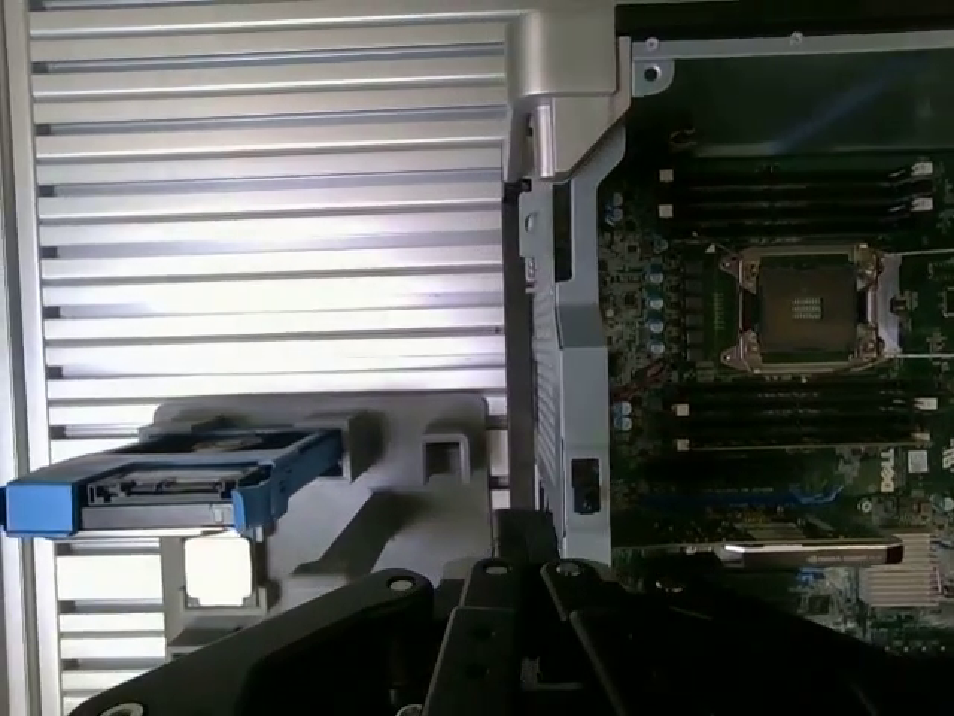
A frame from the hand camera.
> I need the width of the small square chip @ (807, 294). Report lengths in centimetres. Format: JSON
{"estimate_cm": 6.0}
